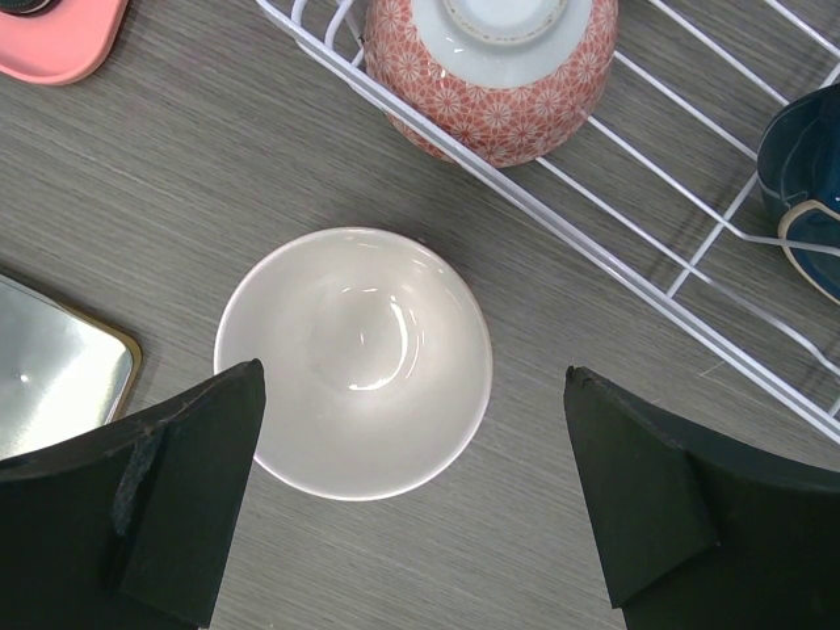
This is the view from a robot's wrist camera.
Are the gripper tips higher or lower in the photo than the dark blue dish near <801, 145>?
lower
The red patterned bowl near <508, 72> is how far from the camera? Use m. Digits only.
0.20
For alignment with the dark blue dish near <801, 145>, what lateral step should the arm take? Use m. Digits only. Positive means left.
-0.15
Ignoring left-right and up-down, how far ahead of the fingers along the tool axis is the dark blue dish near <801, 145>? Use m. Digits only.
0.09
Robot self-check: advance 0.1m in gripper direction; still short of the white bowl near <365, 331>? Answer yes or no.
no
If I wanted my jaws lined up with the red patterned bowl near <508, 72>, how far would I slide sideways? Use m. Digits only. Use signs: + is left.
-0.04
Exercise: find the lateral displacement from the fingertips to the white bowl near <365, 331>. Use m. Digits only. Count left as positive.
0.03
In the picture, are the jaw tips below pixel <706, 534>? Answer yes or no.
no
